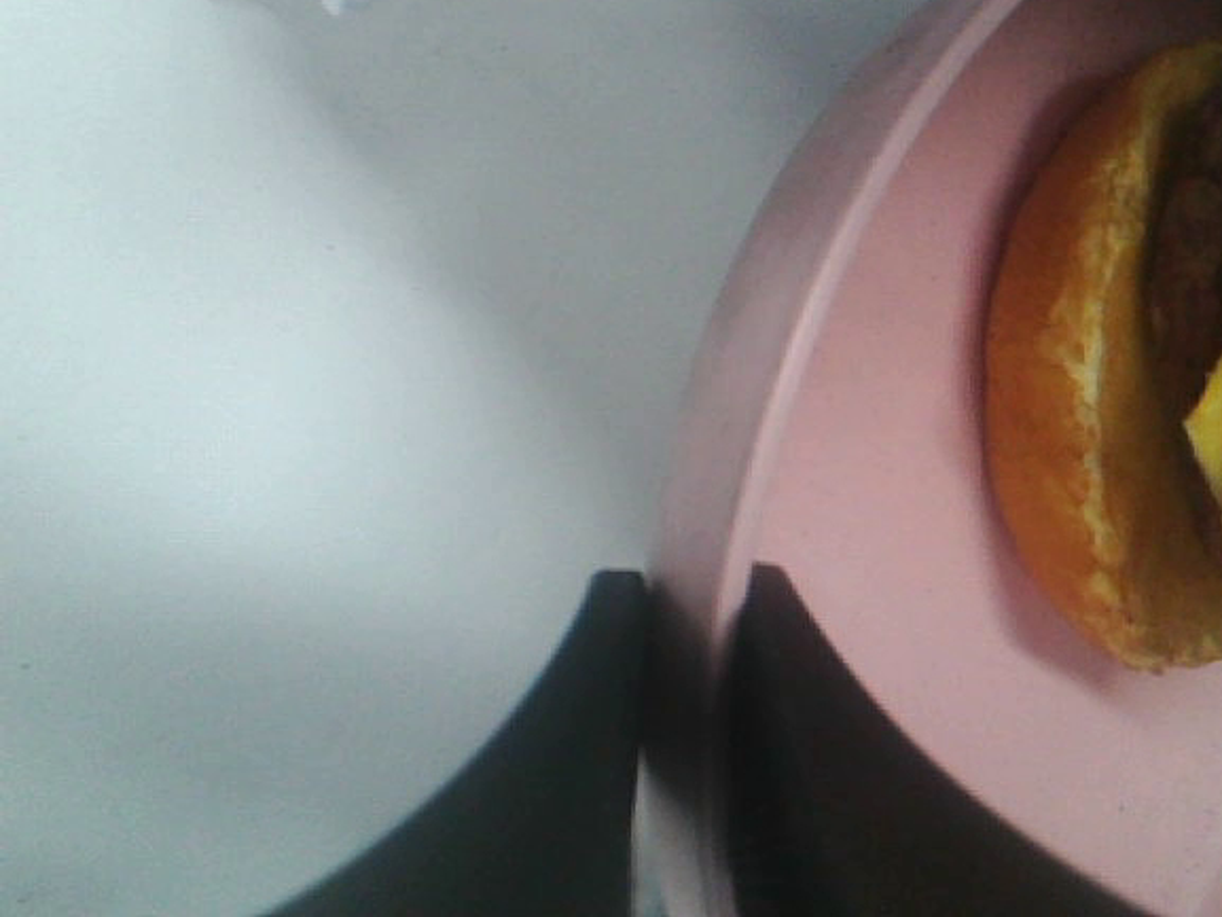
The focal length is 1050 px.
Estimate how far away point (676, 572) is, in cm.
10.8
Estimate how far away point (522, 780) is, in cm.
7.5
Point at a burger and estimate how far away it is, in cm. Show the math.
Position in the image: (1102, 433)
Edge pixels: (1170, 47), (1170, 666)
Size in the image = 666 - 47 = 619 px
Physical size: about 9.5 cm
Distance from the camera = focal length * physical size / size in the image = 1050 * 9.5 / 619 = 16.1 cm
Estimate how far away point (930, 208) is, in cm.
15.8
